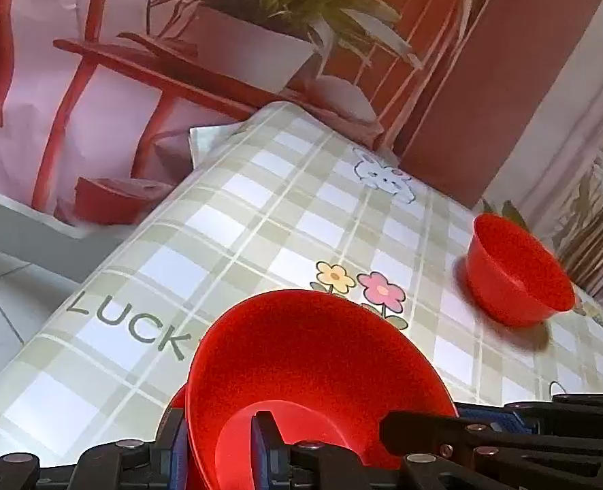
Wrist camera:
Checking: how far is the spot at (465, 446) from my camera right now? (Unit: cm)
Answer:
16.4
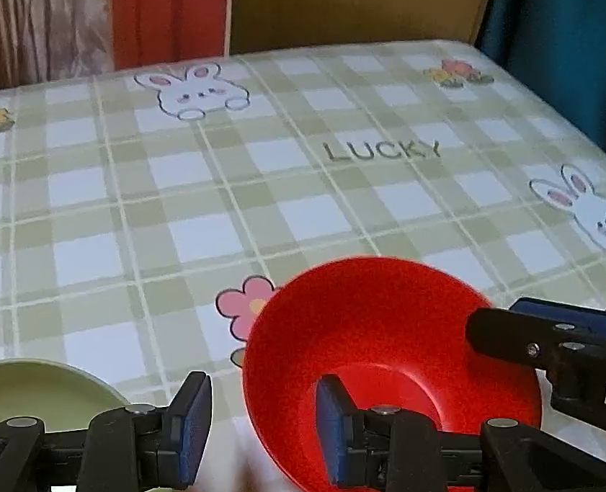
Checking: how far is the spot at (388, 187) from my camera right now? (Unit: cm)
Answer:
35.5
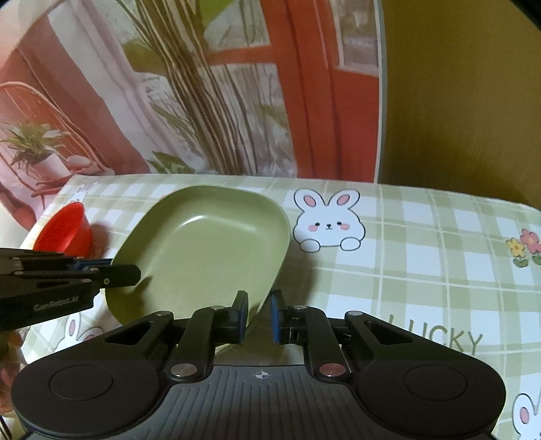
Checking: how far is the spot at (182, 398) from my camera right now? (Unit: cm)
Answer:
4.6
